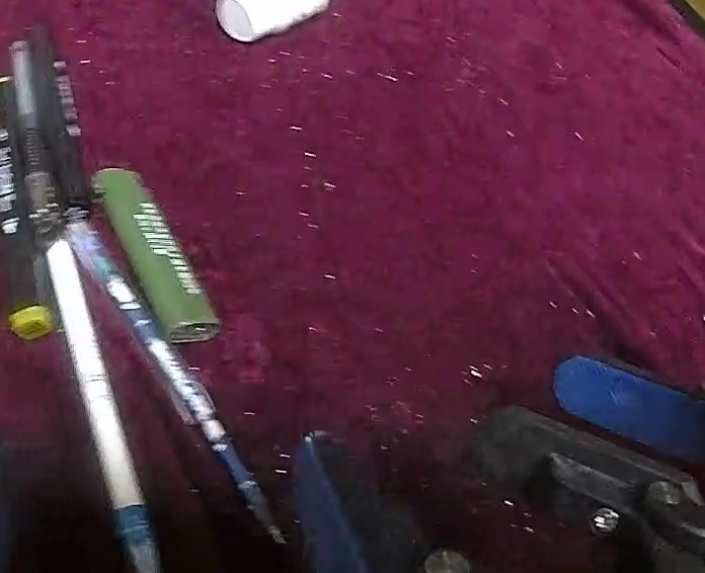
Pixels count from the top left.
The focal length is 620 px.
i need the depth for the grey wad I'd need a view that shows the grey wad, and this one doesn't.
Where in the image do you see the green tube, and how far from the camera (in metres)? (154, 252), 0.209 m
